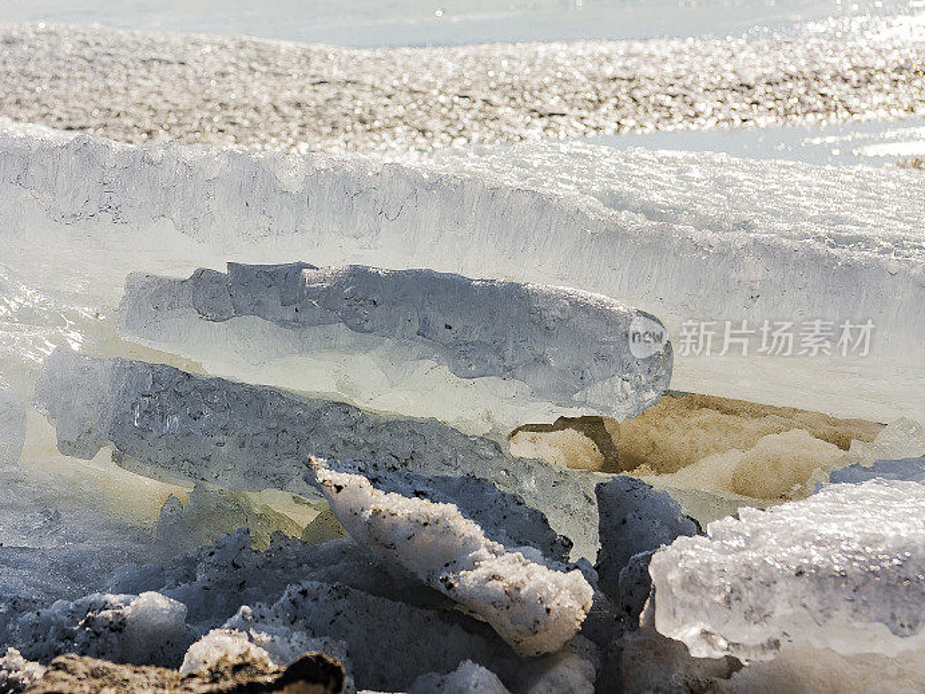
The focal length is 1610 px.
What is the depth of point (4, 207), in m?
2.40
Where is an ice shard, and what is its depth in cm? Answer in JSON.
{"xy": [276, 436], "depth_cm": 226.2}
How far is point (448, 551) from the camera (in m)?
1.80
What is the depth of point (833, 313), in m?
2.18
